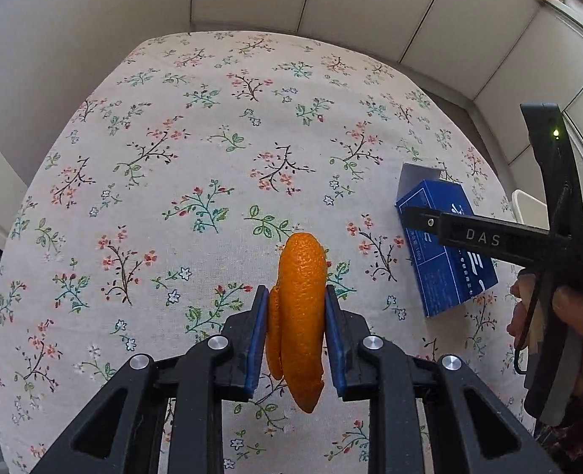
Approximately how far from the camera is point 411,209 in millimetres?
196

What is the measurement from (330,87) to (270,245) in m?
0.218

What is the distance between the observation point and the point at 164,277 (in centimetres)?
16.8

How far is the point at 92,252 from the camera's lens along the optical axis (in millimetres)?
161

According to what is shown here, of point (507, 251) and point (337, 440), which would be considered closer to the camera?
point (507, 251)

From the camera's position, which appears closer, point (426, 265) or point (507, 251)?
point (507, 251)

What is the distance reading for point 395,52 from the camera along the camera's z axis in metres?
0.745

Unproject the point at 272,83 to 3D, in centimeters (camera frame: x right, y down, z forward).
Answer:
(-2.2, -17.6, 26.1)

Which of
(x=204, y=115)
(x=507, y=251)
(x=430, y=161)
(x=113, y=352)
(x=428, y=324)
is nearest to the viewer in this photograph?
(x=507, y=251)

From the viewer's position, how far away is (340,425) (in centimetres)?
14.8

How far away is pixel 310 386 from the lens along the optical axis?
0.098 metres

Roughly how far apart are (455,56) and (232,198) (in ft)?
3.518

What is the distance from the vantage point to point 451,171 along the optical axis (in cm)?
28.2

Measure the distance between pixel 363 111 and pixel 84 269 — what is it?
0.326 meters

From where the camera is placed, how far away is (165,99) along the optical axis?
231 mm

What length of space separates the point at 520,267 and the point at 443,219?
22.7cm

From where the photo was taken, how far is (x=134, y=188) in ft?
0.623

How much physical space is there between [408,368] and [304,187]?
0.181 metres

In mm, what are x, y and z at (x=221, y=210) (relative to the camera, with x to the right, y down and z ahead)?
(-55, -20, 198)

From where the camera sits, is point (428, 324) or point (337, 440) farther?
point (428, 324)

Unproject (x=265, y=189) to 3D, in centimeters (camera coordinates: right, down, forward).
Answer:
(-2.2, -4.0, 21.3)

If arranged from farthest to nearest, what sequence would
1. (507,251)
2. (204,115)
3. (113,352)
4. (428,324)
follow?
(204,115), (428,324), (113,352), (507,251)

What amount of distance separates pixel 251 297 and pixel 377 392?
0.126 m
